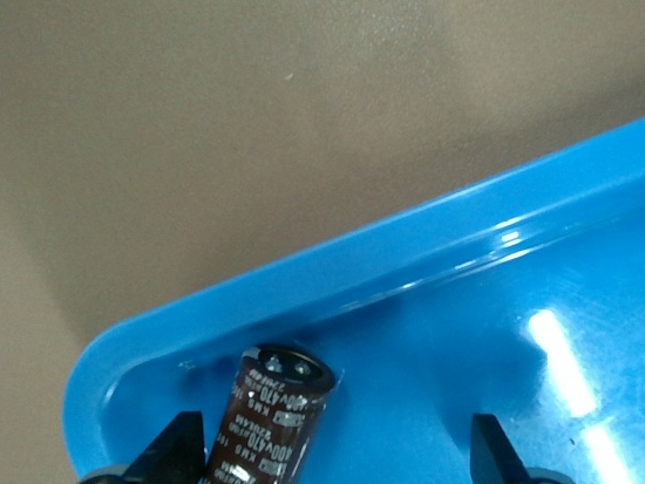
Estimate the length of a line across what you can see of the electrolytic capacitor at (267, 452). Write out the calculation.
True size ~ 2.6 cm
Endpoints: (217, 436), (300, 463)
Size in the image = sqrt((300 - 217)**2 + (463 - 436)**2) = 87 px
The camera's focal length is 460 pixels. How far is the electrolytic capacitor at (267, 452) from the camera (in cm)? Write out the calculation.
Depth = focal length * true size / size in the image = 460 * 2.6 / 87 = 13.7 cm
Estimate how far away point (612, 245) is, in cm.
13.7
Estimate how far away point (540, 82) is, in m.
0.137
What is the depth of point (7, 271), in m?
0.170
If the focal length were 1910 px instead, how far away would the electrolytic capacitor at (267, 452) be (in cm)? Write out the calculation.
Depth = focal length * true size / size in the image = 1910 * 2.6 / 87 = 57.1 cm
